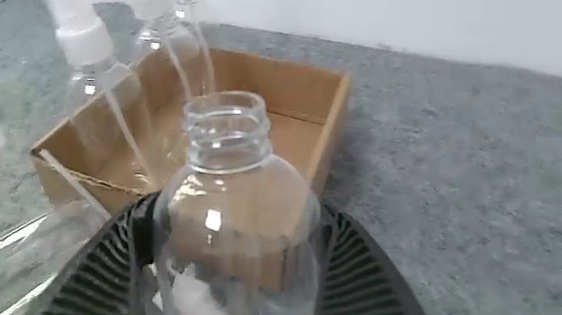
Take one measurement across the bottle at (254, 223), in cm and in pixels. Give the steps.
Real size ~ 4.1 cm
Opposite edges: (155, 223), (318, 223)
Apparent size = 318 - 155 = 163 px
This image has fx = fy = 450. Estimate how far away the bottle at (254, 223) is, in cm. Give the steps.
Depth = focal length * real size / apparent size = 450 * 4.1 / 163 = 11.3 cm
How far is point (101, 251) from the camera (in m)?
0.099
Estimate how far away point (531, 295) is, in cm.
24.3
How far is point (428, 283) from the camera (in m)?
0.249
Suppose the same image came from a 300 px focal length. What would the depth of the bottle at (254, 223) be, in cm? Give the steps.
Depth = focal length * real size / apparent size = 300 * 4.1 / 163 = 7.5 cm
